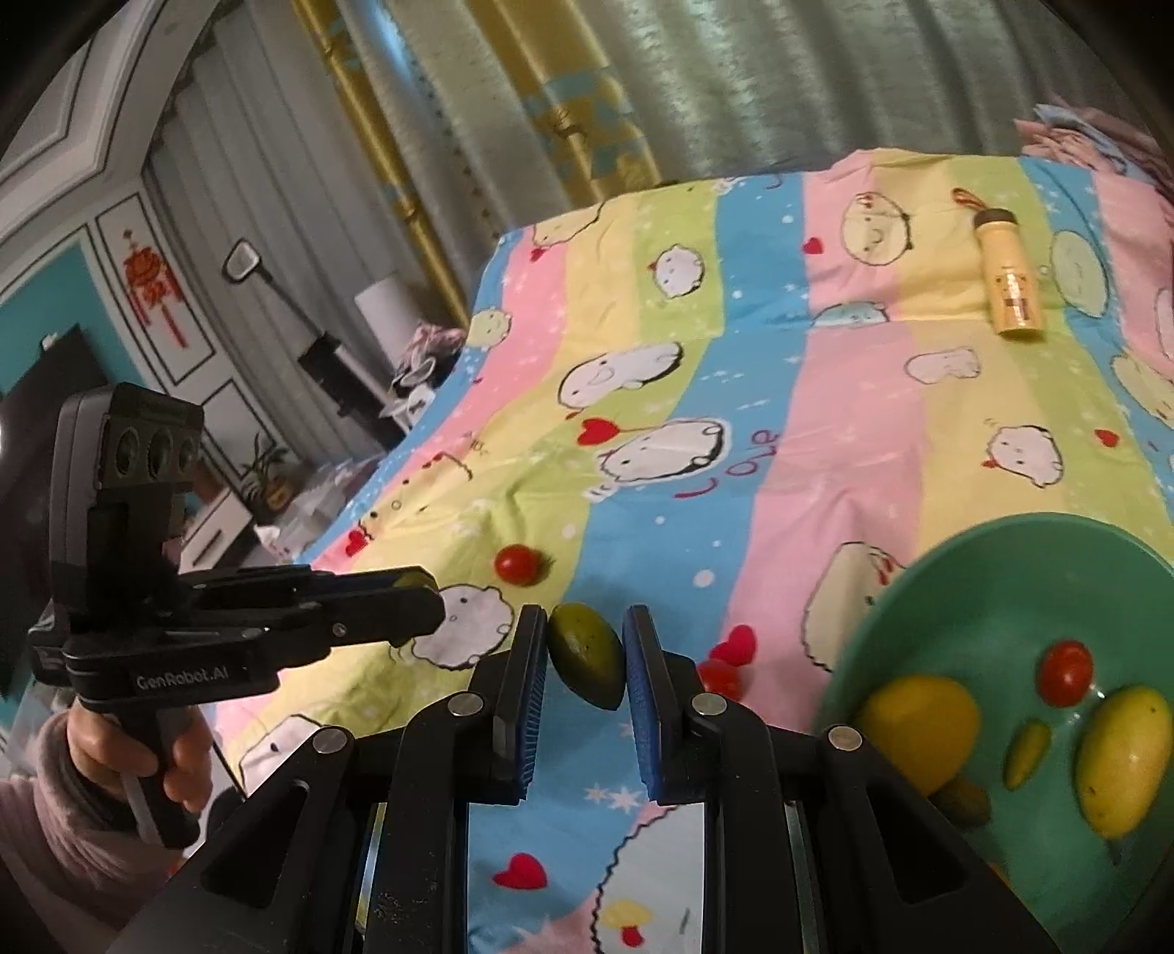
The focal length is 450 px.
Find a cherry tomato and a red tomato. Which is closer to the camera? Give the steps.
Cherry tomato: at (519, 564), depth ≈ 32.2 cm
Red tomato: at (719, 677), depth ≈ 19.4 cm
Comparison: 19.4 < 32.2
Closer: red tomato
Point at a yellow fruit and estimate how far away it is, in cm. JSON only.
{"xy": [923, 720], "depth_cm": 11.4}
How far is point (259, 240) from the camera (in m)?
1.24
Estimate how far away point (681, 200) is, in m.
0.52
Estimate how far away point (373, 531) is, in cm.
47.2
